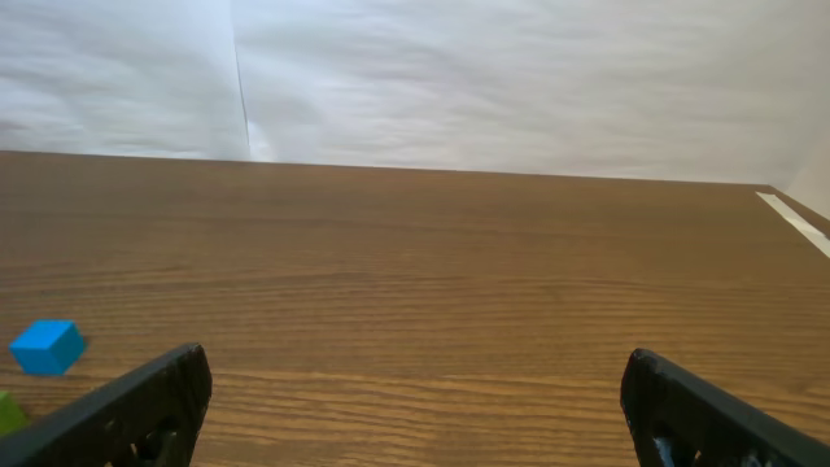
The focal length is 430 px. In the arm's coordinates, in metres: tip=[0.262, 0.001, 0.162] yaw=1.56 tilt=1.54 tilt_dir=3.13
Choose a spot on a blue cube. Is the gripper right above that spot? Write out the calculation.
Blue cube: at (48, 347)
Where the gripper would land: below the image
Error right in the image ≈ -0.246 m
Error up in the image ≈ 0.136 m
Image right, in the arm's axes = (cos(yaw), sin(yaw)) = (cos(1.56), sin(1.56)) = (0.011, 1.000)
Image up, in the arm's axes = (-sin(yaw), cos(yaw)) = (-1.000, 0.011)
Move = error right × image right + error up × image up = -0.246 × (0.011, 1.000) + 0.136 × (-1.000, 0.011) = (-0.139, -0.245) m
New position = tip + move = (0.262, 0.001) + (-0.139, -0.245) = (0.123, -0.244) m
Distance to move = √((-0.139)² + (-0.245)²) = 0.282 m
Lined up (within 0.02 m)? 0.282 ≥ 0.02, so no
